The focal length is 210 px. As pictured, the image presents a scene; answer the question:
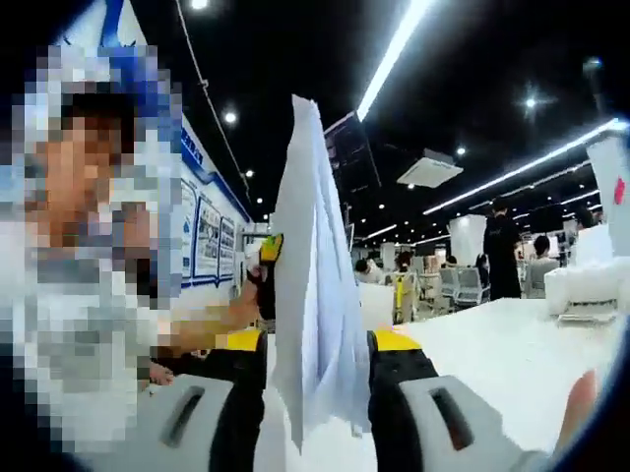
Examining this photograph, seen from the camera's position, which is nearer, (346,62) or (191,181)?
(346,62)

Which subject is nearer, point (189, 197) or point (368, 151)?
point (368, 151)

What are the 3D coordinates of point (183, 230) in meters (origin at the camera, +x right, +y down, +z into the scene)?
(-1.626, -0.100, 2.171)

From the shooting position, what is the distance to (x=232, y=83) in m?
1.80

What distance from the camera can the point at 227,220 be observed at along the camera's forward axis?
387.0 centimetres

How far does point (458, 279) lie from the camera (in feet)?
8.67

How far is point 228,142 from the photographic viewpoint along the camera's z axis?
2913mm

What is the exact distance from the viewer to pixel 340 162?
86.3cm

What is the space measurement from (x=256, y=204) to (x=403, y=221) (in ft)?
12.99

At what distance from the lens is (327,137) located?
88.6cm

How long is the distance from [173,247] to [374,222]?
468.1 centimetres

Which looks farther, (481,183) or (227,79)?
(481,183)

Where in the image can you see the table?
(492, 344)

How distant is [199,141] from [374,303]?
9.983ft

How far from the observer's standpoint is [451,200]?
417.2cm

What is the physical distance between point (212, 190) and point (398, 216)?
14.821 ft

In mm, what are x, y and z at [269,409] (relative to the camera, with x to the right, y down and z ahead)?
(-67, 245, 215)

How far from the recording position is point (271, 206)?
215.84 inches
